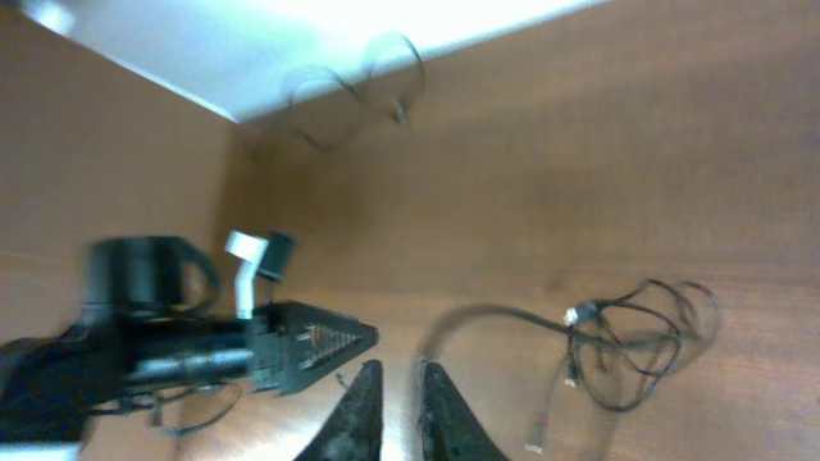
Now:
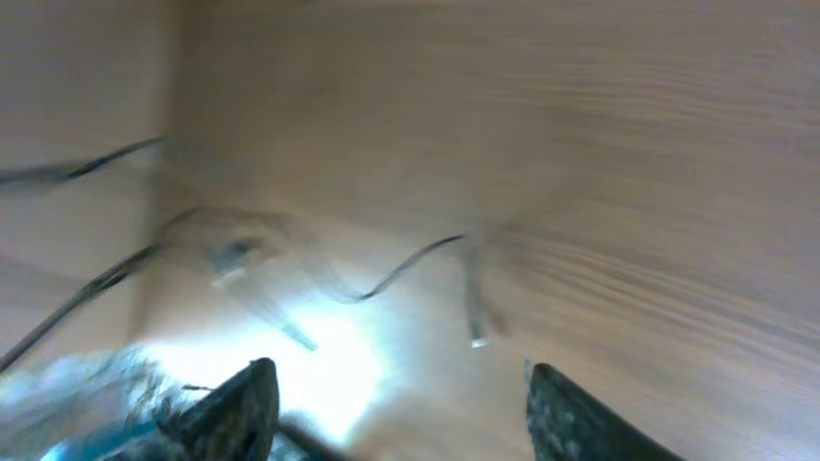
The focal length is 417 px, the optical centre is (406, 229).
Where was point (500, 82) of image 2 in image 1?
[476, 168]
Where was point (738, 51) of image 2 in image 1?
[618, 118]
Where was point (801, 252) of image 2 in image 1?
[699, 224]
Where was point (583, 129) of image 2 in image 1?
[539, 184]
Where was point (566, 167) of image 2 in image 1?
[535, 210]
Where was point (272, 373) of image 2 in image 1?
on the gripper
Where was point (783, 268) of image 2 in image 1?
[693, 237]
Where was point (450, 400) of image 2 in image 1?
[489, 421]
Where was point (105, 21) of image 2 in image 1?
[169, 184]
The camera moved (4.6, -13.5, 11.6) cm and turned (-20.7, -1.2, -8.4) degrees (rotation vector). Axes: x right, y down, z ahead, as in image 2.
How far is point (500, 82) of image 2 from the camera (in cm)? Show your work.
In image 1: (476, 168)
Lens distortion: small
Without the rotation = (476, 168) rotated by (20.7, 1.2, 8.4) degrees = (516, 12)
Parallax in y = 12 - 82 = -70 px
Pixels from centre = 12 - 229 = -217 px
Depth = (focal length * move down - pixels from centre * move ahead) / parallax = (417 * (-13.5) - (-217) * 11.6) / (-70) = (-5629.5 - (-2517.2)) / (-70) = -3112.3 / (-70) = 44.5 cm
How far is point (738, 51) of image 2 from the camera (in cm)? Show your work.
In image 1: (618, 118)
Lens distortion: small
Without the rotation = (618, 118) rotated by (20.7, 1.2, 8.4) degrees = (696, -29)
Parallax in y = -29 - 51 = -80 px
Pixels from centre = -29 - 229 = -258 px
Depth = (focal length * move down - pixels from centre * move ahead) / parallax = (417 * (-13.5) - (-258) * 11.6) / (-80) = (-5629.5 - (-2992.8)) / (-80) = -2636.7 / (-80) = 33.0 cm
